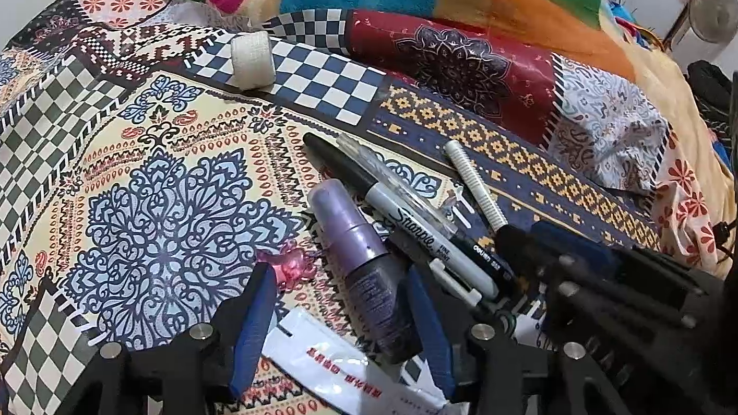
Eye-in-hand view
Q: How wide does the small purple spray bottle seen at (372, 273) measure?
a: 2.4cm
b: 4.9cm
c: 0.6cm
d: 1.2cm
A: a: 2.4cm
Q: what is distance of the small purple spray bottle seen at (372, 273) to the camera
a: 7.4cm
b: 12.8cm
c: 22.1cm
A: b: 12.8cm
